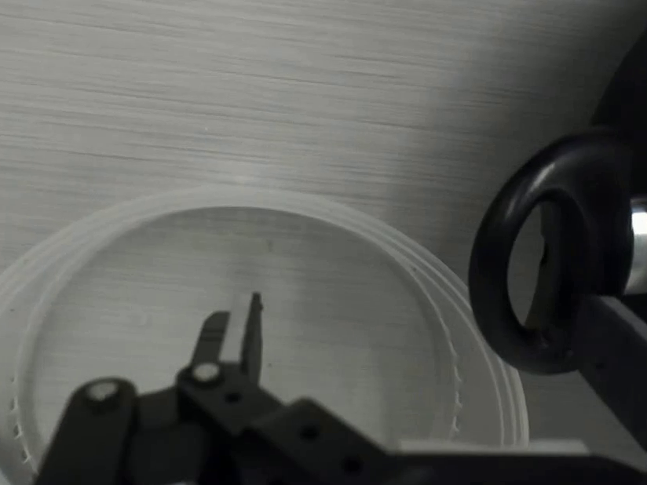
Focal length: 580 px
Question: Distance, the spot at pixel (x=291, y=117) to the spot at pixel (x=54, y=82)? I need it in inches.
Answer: 4.2in

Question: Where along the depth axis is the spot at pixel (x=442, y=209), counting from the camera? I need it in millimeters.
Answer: 288mm

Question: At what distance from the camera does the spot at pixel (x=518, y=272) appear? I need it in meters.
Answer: 0.299m

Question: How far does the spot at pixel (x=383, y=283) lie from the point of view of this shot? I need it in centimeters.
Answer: 29.6cm

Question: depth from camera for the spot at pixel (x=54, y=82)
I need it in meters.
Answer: 0.256m

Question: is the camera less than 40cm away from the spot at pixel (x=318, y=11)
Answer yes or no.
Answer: yes

